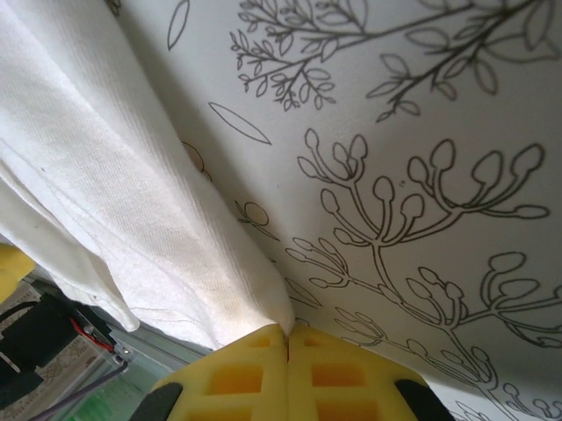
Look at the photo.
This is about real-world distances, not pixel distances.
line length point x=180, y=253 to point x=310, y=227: 4 cm
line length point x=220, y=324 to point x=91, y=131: 6 cm
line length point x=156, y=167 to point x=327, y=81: 4 cm
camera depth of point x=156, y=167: 7 cm
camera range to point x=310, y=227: 7 cm
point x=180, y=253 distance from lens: 9 cm
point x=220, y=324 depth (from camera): 10 cm
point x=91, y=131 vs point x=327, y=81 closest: Point x=327, y=81
